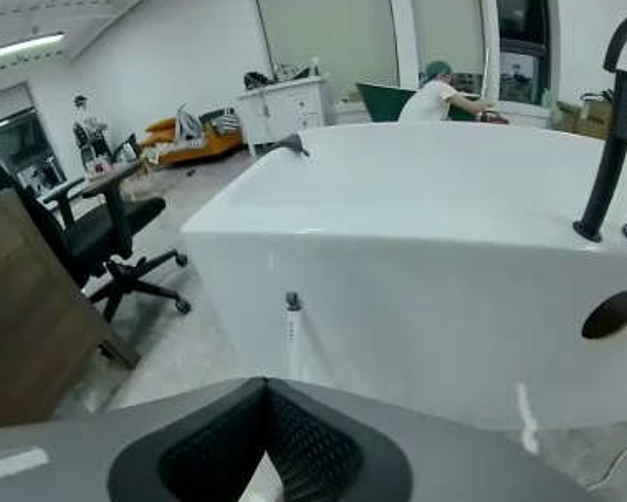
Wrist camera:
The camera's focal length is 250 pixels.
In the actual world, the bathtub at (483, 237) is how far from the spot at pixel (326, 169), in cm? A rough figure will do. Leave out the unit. 65
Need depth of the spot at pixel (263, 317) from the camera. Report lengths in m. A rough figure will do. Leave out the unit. 0.43
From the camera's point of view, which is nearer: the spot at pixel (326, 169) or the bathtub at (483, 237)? bathtub at (483, 237)
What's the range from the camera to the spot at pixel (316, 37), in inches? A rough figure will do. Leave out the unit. 95
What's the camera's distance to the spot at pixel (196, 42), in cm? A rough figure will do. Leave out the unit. 252
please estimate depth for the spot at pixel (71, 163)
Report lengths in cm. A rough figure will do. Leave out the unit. 311
